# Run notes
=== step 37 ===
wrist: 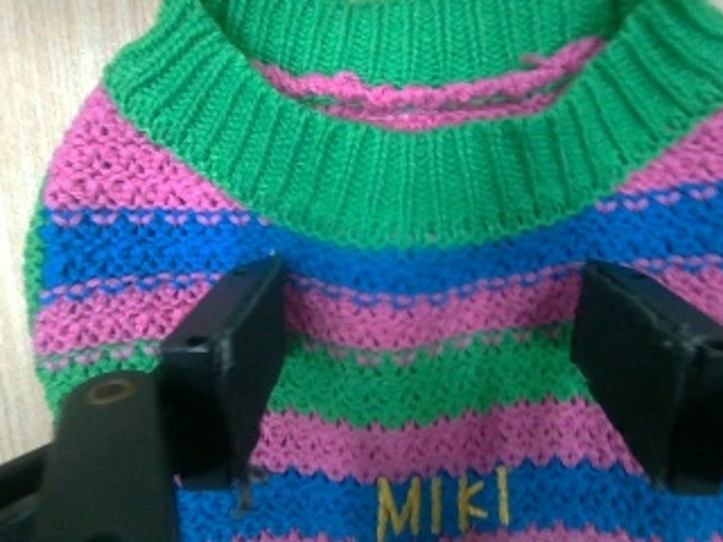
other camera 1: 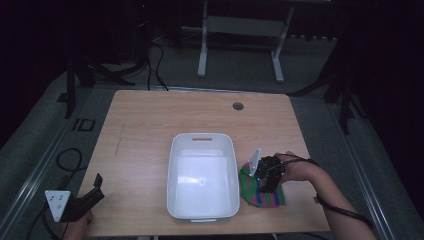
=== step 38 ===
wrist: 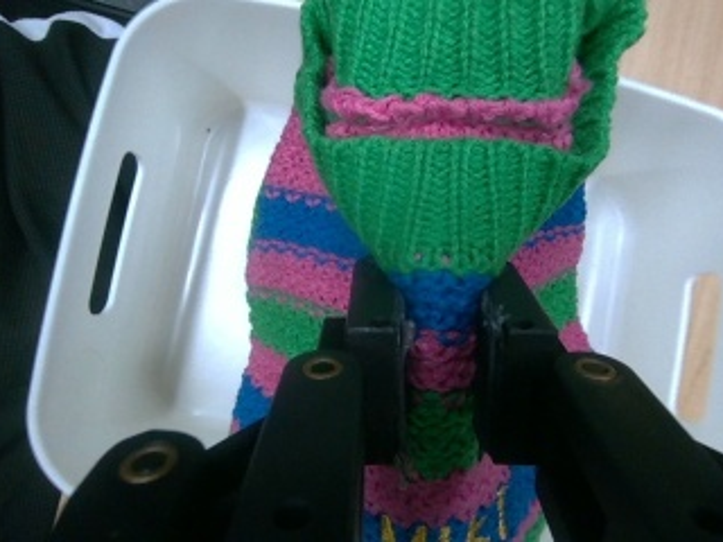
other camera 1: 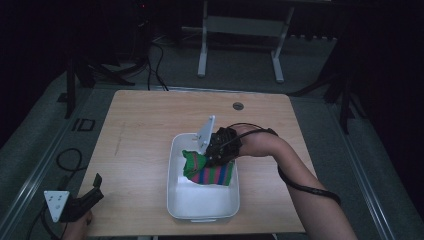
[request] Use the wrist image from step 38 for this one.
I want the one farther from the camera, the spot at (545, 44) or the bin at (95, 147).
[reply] The bin at (95, 147).
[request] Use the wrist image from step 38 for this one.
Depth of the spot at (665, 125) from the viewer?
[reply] Approximately 21.9 cm.
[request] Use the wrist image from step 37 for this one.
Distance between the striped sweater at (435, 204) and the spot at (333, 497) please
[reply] Approximately 5.9 cm.
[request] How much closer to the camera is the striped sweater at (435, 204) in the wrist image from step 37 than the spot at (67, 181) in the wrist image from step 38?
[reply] 21.0 cm.
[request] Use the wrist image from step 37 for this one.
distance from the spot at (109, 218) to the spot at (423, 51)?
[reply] Approximately 6.3 cm.
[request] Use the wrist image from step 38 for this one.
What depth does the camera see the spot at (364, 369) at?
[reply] Approximately 8.0 cm.
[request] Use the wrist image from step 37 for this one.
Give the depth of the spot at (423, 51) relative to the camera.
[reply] Approximately 8.9 cm.
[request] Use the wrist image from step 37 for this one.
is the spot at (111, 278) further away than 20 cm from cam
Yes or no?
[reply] No.
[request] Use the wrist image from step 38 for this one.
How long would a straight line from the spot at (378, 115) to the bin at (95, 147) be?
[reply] Approximately 14.2 cm.
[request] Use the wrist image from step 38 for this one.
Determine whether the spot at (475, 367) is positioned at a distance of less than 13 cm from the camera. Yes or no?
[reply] Yes.
